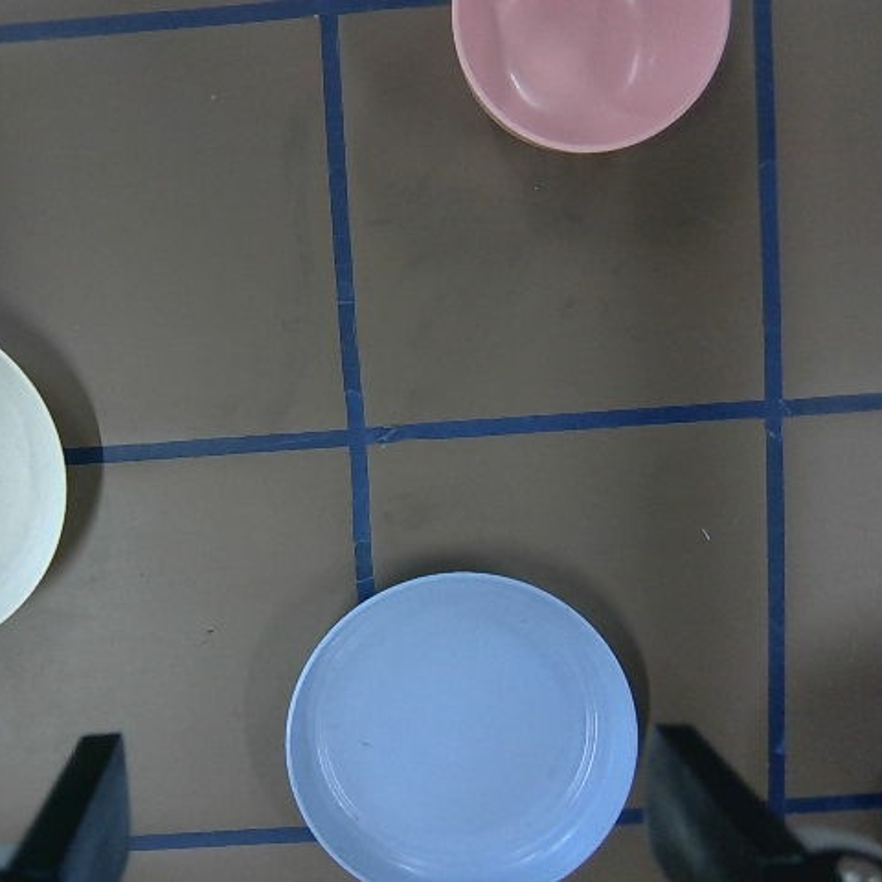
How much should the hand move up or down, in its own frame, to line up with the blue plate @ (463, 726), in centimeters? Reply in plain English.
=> The up/down move of the end effector in its own frame that lines it up with the blue plate @ (463, 726) is 14.5 centimeters down.
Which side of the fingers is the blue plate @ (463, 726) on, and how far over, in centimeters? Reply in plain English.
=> Seen from the wrist camera, the blue plate @ (463, 726) is offset from the fingertips by 7.4 centimeters right.
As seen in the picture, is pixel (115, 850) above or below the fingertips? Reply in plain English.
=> Pixel (115, 850) appears below the fingertips in the picture.
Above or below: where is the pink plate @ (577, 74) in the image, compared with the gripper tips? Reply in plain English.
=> The pink plate @ (577, 74) appears above the gripper tips in the image.
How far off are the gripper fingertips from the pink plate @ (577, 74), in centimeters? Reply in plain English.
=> The gap from the gripper tips to the pink plate @ (577, 74) is around 42.3 centimeters.
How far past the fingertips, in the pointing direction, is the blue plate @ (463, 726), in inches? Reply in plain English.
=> The axial distance from the jaws to the blue plate @ (463, 726) is 13.3 inches.
